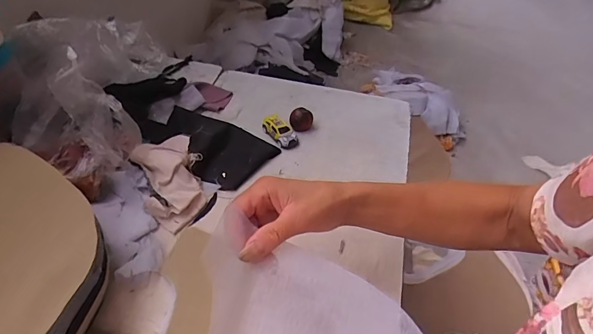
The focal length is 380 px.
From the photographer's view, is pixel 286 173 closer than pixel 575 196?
No

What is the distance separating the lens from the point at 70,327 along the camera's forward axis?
320mm

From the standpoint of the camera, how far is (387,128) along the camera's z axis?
0.61 metres

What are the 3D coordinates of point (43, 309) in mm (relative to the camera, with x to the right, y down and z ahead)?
(-207, 116, 314)

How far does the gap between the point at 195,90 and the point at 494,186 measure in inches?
17.44

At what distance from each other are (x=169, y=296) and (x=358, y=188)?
22.2 cm

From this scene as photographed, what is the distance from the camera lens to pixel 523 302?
0.79 metres

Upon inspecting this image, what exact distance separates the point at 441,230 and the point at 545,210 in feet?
0.31

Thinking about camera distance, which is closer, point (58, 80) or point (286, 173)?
point (58, 80)

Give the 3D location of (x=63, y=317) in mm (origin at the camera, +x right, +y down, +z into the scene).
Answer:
(-190, 123, 314)

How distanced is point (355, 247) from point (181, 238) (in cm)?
20.1

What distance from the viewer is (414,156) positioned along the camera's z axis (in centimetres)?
116.5

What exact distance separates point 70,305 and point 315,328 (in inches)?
8.16

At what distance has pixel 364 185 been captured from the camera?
372 mm

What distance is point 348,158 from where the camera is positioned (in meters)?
0.57

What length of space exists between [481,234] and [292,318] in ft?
0.71

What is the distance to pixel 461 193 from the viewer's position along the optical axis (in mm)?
388

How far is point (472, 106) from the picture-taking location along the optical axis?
1.33m

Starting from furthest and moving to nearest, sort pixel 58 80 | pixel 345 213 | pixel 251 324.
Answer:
pixel 58 80 → pixel 345 213 → pixel 251 324

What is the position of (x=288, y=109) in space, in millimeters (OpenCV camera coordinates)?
(-13, -95, 632)

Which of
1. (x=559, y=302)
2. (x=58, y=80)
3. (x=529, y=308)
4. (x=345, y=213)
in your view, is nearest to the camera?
(x=559, y=302)

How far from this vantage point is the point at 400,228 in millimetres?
384
